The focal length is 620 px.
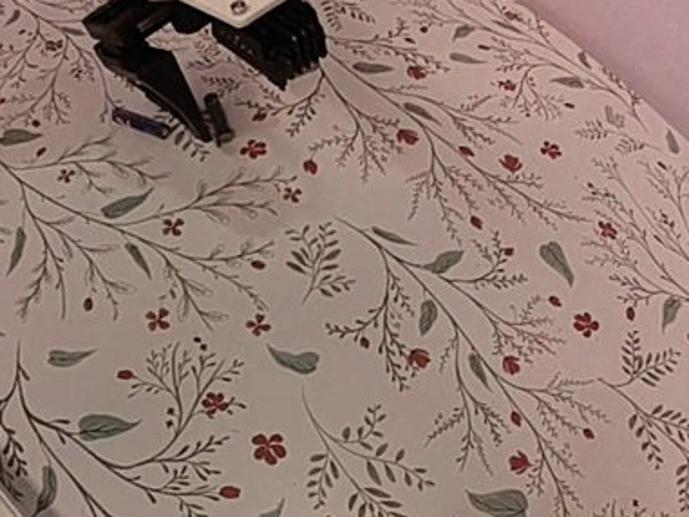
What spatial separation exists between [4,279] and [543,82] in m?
0.423

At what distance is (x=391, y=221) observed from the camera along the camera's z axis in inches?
14.80

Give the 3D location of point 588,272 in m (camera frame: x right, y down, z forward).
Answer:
(0.156, 0.006, 0.374)

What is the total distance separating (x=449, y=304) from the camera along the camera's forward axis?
0.348 metres

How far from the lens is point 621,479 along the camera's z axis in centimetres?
30.0

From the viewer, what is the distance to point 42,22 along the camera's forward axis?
465mm

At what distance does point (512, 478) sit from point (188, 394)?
0.172 m

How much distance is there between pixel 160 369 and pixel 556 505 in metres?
0.218

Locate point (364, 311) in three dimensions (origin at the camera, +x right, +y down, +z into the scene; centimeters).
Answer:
(1.1, 2.9, 33.8)

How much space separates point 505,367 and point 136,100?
0.999ft

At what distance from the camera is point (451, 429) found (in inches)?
12.06

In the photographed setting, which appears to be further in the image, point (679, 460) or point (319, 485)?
point (679, 460)

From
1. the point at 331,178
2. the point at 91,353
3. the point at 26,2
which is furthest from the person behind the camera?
the point at 26,2

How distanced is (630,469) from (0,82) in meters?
0.509

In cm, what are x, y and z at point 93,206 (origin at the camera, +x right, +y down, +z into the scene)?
(-15.4, -3.4, 35.8)

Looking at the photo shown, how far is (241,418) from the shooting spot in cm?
29.6

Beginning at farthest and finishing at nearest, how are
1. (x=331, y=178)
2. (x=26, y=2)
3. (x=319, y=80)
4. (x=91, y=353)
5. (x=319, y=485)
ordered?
(x=26, y=2)
(x=319, y=80)
(x=331, y=178)
(x=91, y=353)
(x=319, y=485)

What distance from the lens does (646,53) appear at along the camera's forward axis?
1.573ft

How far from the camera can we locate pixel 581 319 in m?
0.354

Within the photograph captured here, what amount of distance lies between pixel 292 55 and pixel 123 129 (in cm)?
18.4

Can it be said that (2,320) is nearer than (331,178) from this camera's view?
Yes

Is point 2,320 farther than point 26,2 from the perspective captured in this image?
No

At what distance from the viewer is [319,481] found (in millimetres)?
283
